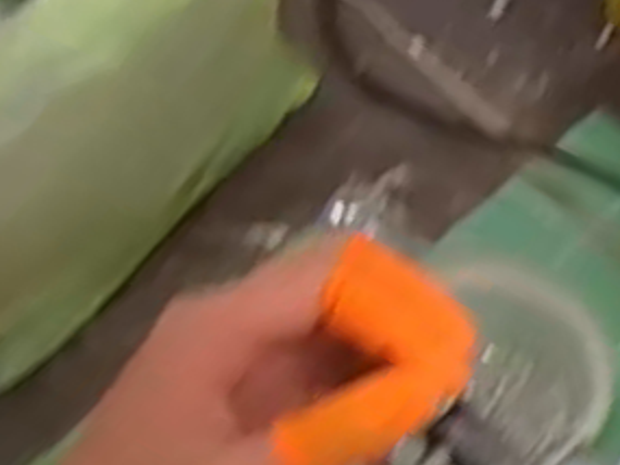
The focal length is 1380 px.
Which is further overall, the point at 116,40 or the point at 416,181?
the point at 416,181

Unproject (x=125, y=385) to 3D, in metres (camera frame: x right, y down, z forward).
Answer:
(-0.054, 0.045, 0.418)

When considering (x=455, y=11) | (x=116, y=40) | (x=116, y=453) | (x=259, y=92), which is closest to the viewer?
(x=116, y=453)

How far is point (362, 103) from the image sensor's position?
66.9cm

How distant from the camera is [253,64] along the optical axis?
0.614m

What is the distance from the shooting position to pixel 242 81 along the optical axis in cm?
61.1

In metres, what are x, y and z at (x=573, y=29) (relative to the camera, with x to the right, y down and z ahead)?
(0.134, -0.104, 0.690)

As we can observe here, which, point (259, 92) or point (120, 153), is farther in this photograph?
point (259, 92)

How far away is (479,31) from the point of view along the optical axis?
2.272 feet

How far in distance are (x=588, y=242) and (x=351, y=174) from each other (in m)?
0.112

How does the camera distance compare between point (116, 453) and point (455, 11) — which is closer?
point (116, 453)

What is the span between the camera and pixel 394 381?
15.80 inches

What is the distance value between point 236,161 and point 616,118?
0.185m

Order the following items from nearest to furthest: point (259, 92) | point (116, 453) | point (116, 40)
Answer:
1. point (116, 453)
2. point (116, 40)
3. point (259, 92)

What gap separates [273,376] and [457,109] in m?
0.262

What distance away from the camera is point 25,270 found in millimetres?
562

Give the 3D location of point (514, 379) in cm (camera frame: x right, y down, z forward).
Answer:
(8.2, 5.9, 55.3)

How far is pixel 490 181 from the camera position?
63.8 cm

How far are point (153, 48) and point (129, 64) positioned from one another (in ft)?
0.041

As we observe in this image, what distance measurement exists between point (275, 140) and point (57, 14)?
13.1 centimetres

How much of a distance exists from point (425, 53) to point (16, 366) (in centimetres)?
25.0

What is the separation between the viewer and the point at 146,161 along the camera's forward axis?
22.86 inches

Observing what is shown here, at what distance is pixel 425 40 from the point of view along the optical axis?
69.1 cm
